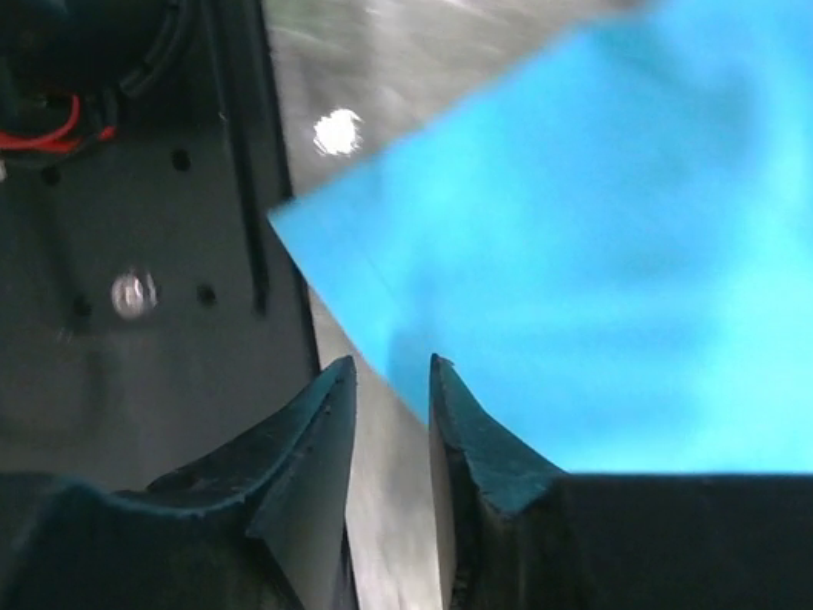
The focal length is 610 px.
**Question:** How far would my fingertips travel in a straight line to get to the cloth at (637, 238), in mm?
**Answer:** 84mm

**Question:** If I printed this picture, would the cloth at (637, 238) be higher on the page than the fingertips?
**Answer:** yes

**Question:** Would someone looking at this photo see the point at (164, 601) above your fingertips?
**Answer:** no

